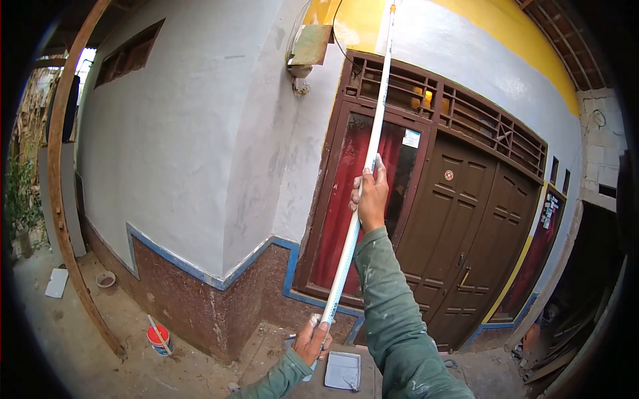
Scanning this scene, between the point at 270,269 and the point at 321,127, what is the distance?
3.499 ft

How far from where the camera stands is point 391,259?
35.7 centimetres

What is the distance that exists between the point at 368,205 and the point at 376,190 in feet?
0.12

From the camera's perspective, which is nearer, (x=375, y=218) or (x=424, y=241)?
(x=375, y=218)

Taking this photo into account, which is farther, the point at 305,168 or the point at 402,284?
the point at 305,168

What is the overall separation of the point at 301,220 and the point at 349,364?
125.1cm

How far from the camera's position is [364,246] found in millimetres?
393

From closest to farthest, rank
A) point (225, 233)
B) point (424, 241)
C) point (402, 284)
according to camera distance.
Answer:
point (402, 284), point (225, 233), point (424, 241)

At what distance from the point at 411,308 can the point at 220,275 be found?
0.81 m

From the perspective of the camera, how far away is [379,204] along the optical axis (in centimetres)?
38.3

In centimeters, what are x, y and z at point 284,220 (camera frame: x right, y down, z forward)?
(-23.1, 12.5, 137.7)

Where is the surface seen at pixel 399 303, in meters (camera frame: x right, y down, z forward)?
(0.149, 0.188, 0.324)

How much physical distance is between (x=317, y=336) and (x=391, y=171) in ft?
3.86

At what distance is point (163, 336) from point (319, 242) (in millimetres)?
1331

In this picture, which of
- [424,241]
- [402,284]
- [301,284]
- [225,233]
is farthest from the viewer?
[301,284]

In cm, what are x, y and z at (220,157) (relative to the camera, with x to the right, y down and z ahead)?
(-36.9, -16.6, 70.1)

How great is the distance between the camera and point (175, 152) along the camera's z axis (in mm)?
733

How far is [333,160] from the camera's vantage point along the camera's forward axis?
125.1cm

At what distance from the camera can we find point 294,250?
1.41 metres

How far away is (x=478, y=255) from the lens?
120.7cm

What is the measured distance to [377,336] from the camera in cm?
32.7

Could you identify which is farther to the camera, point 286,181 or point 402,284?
point 286,181

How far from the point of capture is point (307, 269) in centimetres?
141.4
